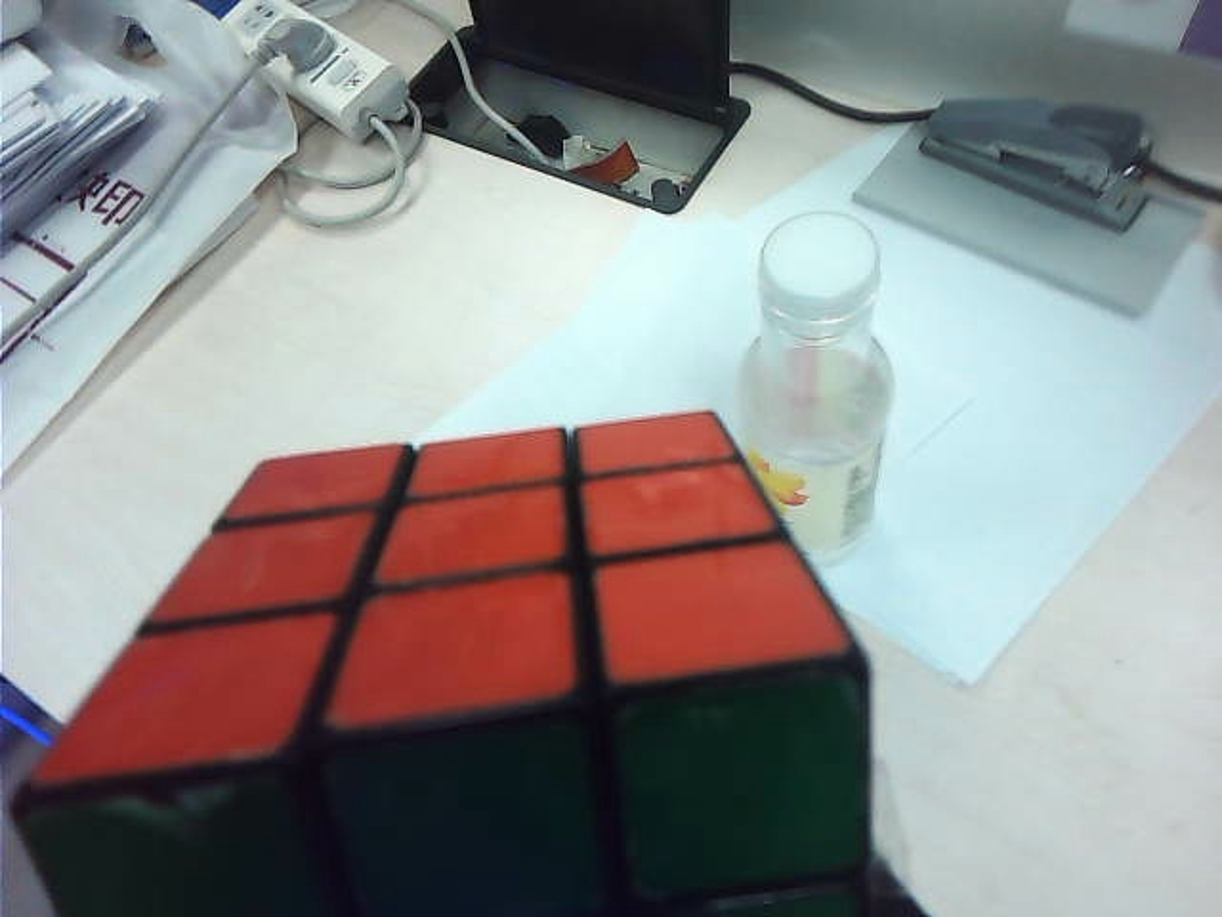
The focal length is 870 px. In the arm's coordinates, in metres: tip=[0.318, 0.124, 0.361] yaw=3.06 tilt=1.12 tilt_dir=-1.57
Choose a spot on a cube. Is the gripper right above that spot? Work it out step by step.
Cube: pixel (493, 593)
Going straight down, the gripper lands at: (540, 793)
Gap right in the image: about 0.002 m
Gap up in the image: about 0.011 m
Image right, in the arm's axes = (cos(yaw), sin(yaw)) = (cos(3.06), sin(3.06)) = (-0.997, 0.082)
Image up, in the arm's axes = (-sin(yaw), cos(yaw)) = (-0.082, -0.997)
Move = gap right * image right + gap up * image up = 0.002 * (-0.997, 0.082) + 0.011 * (-0.082, -0.997) = (-0.003, -0.011) m
Target = tip + move = (0.318, 0.124) + (-0.003, -0.011) = (0.315, 0.113) m
Distance to move = sqrt((-0.003)^2 + (-0.011)^2) = 0.011 m
Lined up (within 0.02 m)? 0.011 < 0.02, so yes
